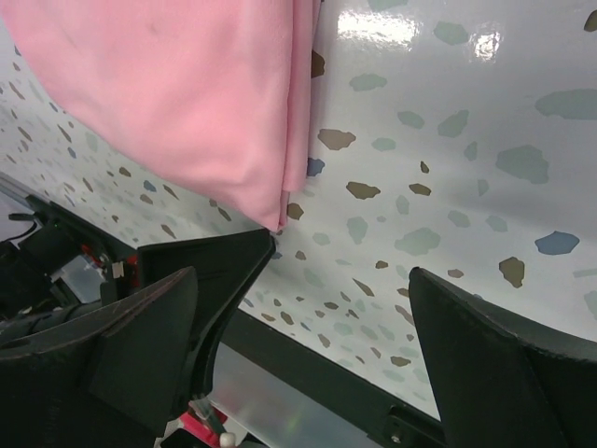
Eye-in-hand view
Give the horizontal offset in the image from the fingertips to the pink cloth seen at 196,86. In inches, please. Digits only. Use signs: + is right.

-2.2

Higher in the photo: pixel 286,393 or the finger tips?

the finger tips

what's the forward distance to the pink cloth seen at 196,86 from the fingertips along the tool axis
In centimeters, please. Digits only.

9.4

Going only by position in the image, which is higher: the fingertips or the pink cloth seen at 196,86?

the pink cloth seen at 196,86

